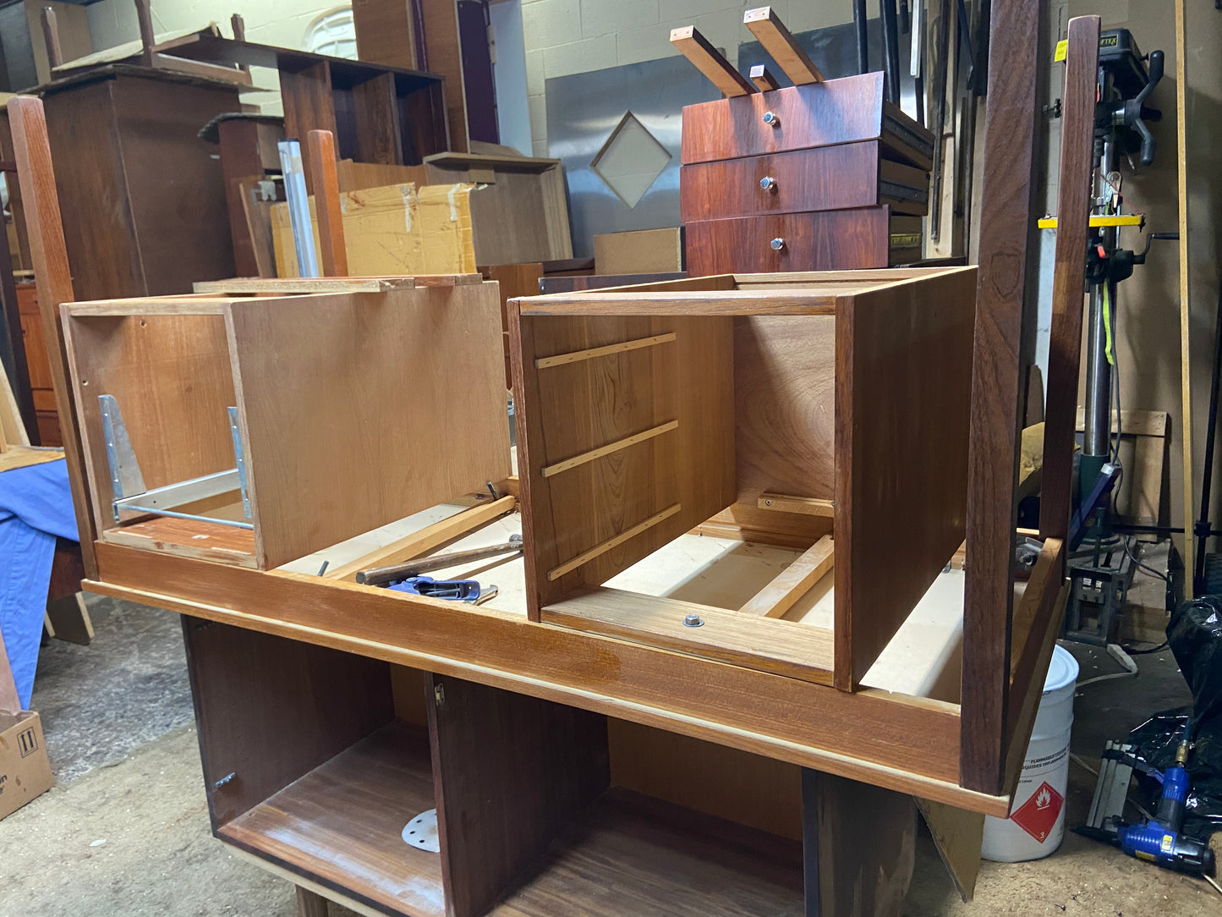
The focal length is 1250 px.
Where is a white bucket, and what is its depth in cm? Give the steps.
Position in the image: (1038, 776)
Edges: (1016, 862), (1068, 652)
Size in pixels = √((1068 − 1016)² + (862 − 652)²) = 216 px
Physical size ≈ 38.9 cm
Depth = focal length × physical size / size in pixels = 1250 × 38.9 / 216 = 225.1 cm
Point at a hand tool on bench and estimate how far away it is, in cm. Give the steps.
Position in the image: (435, 562)
Edges: (357, 581), (521, 543)
Size in pixels = √((521 − 357)² + (581 − 543)²) = 168 px
Physical size ≈ 23.5 cm
Depth = focal length × physical size / size in pixels = 1250 × 23.5 / 168 = 174.9 cm
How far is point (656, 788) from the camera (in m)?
2.12
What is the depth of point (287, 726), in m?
2.21
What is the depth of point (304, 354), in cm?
172.4
